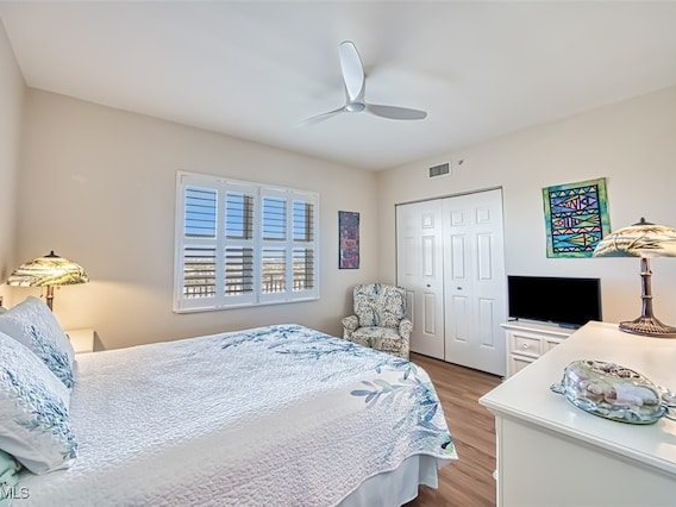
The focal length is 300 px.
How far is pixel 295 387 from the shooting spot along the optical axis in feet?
4.71

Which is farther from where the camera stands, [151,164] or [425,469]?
[151,164]

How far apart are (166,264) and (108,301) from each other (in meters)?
0.55

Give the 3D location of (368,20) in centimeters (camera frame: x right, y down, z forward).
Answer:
(17, -134, 176)

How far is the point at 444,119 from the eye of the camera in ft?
9.87

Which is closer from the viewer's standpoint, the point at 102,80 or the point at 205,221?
the point at 102,80

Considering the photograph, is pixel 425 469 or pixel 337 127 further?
pixel 337 127

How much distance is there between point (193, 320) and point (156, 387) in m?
1.72

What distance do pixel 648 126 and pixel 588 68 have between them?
2.93ft

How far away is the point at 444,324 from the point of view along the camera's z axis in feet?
13.1

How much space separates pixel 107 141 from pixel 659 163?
4.69 metres

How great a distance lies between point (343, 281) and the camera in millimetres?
4298

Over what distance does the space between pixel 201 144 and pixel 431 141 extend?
255 cm

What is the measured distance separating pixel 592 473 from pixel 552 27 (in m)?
2.24

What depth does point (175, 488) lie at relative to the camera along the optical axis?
0.91 meters

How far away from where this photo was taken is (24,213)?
7.58 ft

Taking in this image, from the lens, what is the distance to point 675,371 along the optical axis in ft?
4.21

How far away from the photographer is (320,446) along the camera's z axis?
1.23m

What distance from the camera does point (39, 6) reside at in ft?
5.33

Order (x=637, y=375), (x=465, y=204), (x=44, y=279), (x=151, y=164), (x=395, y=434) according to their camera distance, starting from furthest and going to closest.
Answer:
(x=465, y=204) > (x=151, y=164) > (x=44, y=279) > (x=395, y=434) > (x=637, y=375)

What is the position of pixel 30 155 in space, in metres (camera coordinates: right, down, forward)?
(-2.46, -0.78, 2.33)

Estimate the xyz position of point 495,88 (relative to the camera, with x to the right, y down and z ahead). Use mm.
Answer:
(1253, -1317, 2477)

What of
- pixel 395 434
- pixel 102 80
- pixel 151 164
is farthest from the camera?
pixel 151 164
